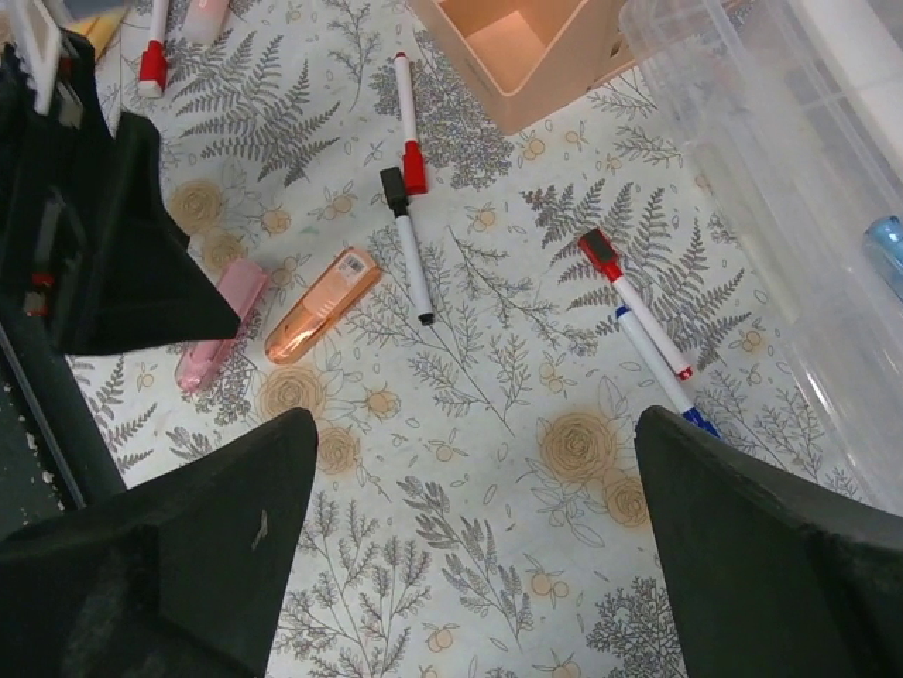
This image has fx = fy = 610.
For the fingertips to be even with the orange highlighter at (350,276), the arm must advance 19 cm.
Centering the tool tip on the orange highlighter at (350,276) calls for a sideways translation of 8 cm left.
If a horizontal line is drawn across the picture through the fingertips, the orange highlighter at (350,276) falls above it.
